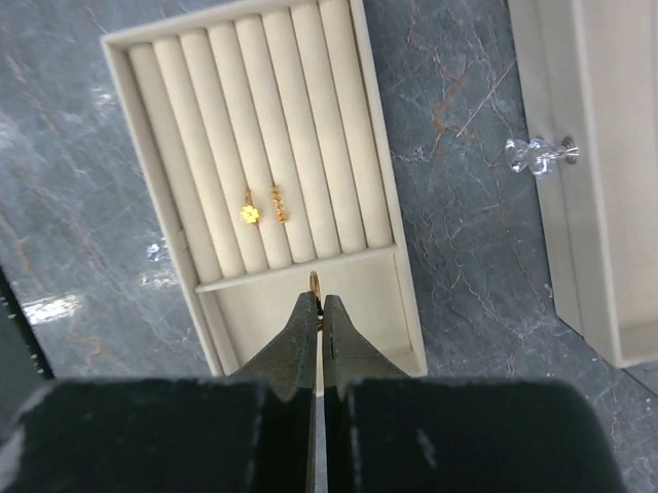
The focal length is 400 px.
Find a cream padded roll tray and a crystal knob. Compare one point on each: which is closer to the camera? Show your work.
Cream padded roll tray: pixel (250, 98), depth: about 22.3 cm
Crystal knob: pixel (538, 154), depth: about 19.2 cm
Comparison: 19.2 < 22.3
Closer to the camera: crystal knob
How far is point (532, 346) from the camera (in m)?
0.28
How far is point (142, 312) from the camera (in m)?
0.27
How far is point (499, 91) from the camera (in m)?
0.23
